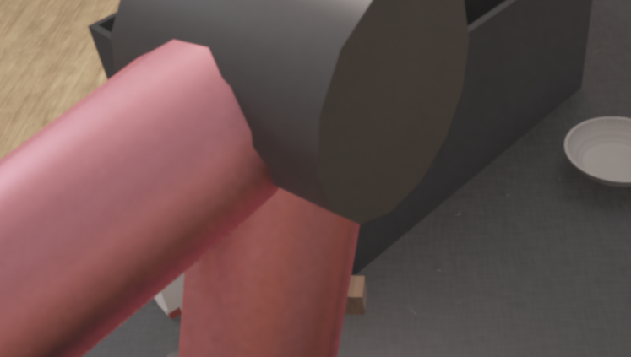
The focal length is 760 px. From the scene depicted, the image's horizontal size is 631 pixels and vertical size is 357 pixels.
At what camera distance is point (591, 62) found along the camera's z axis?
2.863ft

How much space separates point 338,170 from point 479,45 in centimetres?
44.6

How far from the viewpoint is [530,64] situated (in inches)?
28.85

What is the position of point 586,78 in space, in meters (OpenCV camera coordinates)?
(0.307, -0.114, 0.850)

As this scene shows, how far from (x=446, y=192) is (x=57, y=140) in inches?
20.58

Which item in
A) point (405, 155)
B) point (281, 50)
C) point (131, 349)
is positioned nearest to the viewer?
point (281, 50)

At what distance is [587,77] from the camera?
33.52 inches

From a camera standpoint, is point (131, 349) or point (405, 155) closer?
point (405, 155)

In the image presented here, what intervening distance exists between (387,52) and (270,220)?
2.97 inches

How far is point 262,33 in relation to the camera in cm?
23.8

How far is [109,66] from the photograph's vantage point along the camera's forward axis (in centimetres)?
74.0

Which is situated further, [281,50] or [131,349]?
[131,349]

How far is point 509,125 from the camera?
29.80 inches

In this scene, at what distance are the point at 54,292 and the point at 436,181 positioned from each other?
19.98 inches

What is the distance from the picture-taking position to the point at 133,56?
0.275 m

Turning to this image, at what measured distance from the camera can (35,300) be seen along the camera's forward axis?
0.759ft

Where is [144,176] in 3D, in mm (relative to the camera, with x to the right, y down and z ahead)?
(-54, -1, 239)
